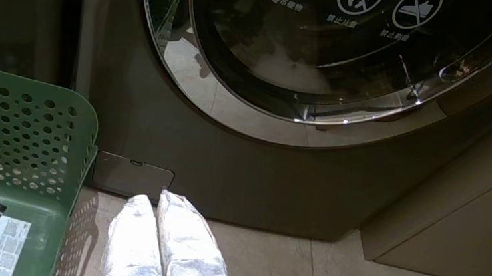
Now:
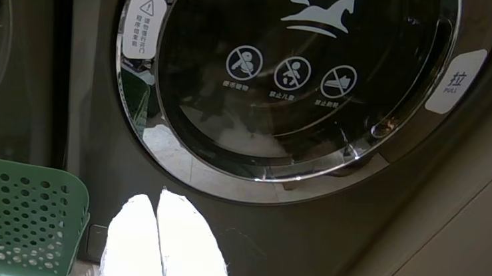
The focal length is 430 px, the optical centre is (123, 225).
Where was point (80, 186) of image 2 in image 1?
[89, 110]
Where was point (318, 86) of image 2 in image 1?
[390, 12]
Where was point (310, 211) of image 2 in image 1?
[345, 158]
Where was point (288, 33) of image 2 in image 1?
out of view
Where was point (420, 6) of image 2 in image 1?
out of view
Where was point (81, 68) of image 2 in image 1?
out of view
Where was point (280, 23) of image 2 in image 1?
out of view
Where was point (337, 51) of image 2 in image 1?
out of view
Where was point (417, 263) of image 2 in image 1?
[449, 223]
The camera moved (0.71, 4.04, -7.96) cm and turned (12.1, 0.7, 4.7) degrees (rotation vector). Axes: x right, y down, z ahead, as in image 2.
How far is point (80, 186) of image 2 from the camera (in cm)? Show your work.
Same point in image 1: (89, 110)
Lens distortion: small
Corrected for the turn = (89, 110) rotated by (-12.1, -0.7, -4.7) degrees = (80, 206)
Shift in y = 206 - 186 = 20 px
Pixels from centre = 206 - 225 = -19 px
Depth = (focal length * move down - pixels from centre * move ahead) / shift = (430 * 4.04 - (-19) * (-7.96)) / 20 = (1737.2 - 151.24) / 20 = 1585.96 / 20 = 79.3 cm
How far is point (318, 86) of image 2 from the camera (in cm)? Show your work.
Same point in image 1: (390, 12)
Lens distortion: small
Corrected for the turn = (390, 12) rotated by (-12.1, -0.7, -4.7) degrees = (349, 98)
Shift in x = 349 - 318 = 31 px
Pixels from centre = 349 - 123 = 226 px
Depth = (focal length * move right - pixels from centre * move ahead) / shift = (430 * 0.71 - 226 * (-7.96)) / 31 = (305.3 - (-1798.96)) / 31 = 2104.26 / 31 = 67.9 cm
